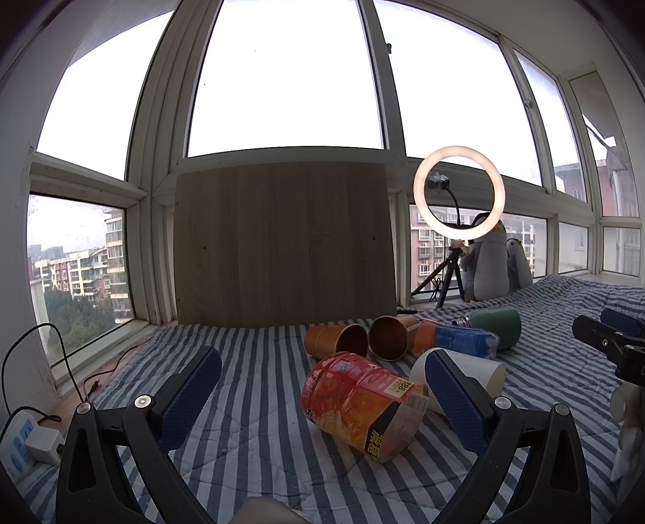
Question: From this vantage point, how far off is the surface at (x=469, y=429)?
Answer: The depth is 63 millimetres.

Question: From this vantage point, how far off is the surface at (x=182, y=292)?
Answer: The depth is 555 millimetres.

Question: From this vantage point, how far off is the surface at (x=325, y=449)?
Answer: The depth is 198 millimetres.

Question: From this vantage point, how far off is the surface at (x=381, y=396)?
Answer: The depth is 176 millimetres.

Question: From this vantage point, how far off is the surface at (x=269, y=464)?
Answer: The depth is 175 millimetres.

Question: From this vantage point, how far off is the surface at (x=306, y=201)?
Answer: The depth is 591 millimetres.

